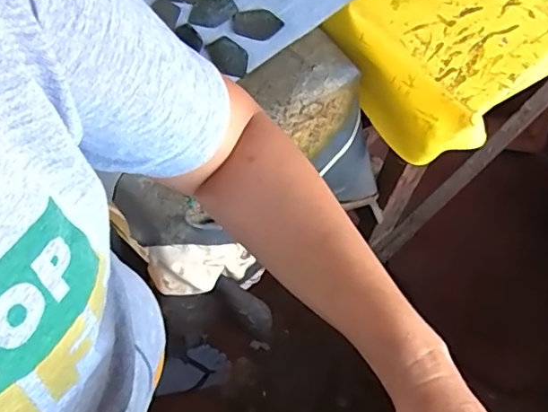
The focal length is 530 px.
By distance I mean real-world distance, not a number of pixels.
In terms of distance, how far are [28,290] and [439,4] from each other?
55.4 centimetres

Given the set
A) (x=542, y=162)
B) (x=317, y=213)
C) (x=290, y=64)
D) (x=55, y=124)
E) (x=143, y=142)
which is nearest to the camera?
(x=55, y=124)

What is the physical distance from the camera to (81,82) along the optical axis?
0.804 ft

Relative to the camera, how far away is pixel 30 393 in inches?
9.90

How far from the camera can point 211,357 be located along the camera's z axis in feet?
4.06

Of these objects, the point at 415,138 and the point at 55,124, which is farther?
the point at 415,138

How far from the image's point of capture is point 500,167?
155.0 centimetres

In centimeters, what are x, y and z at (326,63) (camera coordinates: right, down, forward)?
(5.9, -15.8, 58.9)

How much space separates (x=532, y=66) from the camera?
1.926ft

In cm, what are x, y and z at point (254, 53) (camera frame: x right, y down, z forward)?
(-2.2, -16.7, 58.6)

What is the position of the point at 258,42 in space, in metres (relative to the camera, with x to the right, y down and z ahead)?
(-0.017, -0.179, 0.584)

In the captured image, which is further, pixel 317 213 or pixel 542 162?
pixel 542 162

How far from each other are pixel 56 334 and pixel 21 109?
0.340 ft

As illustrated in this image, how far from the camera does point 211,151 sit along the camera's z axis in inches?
12.83

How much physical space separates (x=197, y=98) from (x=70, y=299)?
0.416 ft

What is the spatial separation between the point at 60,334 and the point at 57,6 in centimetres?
14.5

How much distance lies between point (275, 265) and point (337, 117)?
315 mm

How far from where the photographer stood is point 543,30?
60.7 centimetres

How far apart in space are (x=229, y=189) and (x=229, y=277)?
0.35 metres

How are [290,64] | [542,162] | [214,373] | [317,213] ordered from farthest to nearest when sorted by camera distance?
1. [542,162]
2. [214,373]
3. [290,64]
4. [317,213]

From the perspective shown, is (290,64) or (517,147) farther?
(517,147)

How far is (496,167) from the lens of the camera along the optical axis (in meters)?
1.56

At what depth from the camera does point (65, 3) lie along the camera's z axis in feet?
0.73
